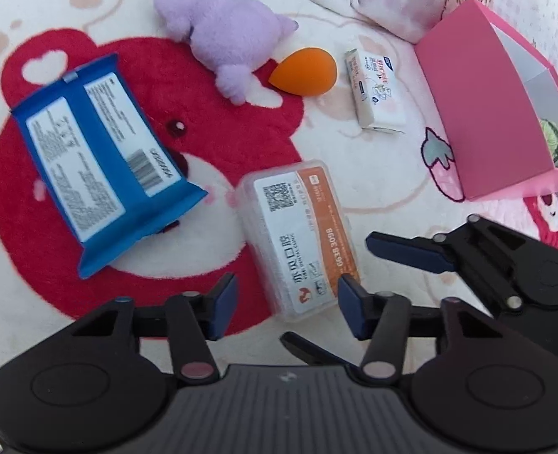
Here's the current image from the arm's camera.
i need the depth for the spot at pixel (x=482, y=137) 251 mm
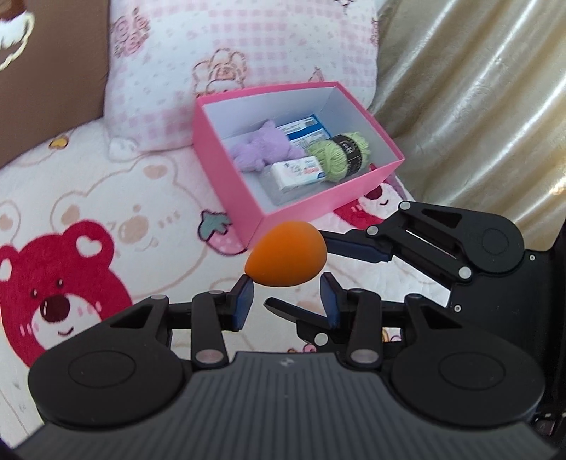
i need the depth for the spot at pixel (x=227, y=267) 350 mm
